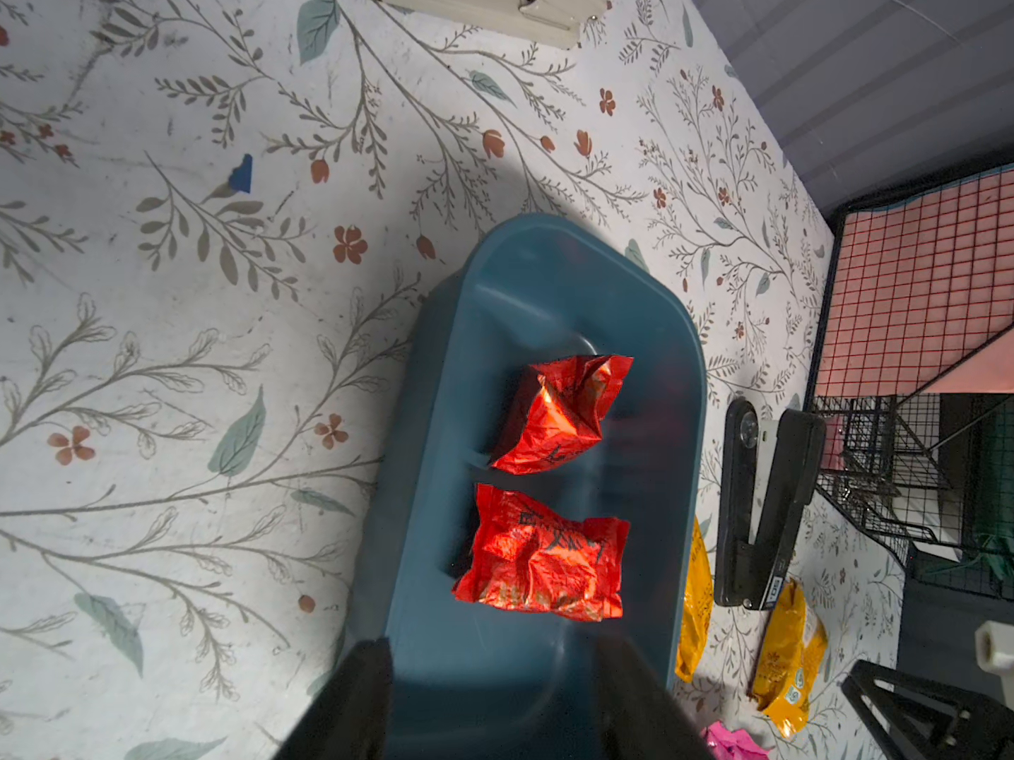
Since the black stapler won't move, the red sachet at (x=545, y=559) must go to the right in the image to meet it.
the red sachet is the destination; in depth from the camera, the black stapler goes closer
